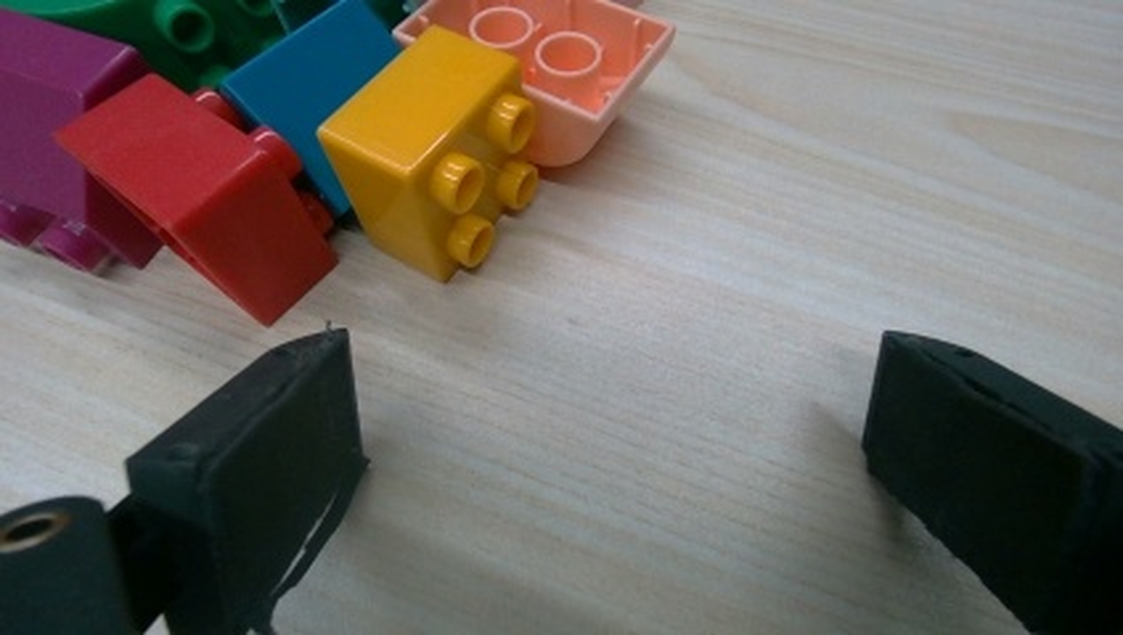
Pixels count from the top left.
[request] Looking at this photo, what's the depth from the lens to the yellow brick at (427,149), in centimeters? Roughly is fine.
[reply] 9
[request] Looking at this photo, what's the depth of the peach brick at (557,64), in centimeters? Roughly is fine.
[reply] 12
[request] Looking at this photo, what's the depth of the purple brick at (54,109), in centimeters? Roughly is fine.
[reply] 10
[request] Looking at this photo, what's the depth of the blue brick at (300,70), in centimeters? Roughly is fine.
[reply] 10
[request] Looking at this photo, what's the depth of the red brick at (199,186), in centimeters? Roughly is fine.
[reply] 9
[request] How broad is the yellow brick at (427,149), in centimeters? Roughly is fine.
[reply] 4
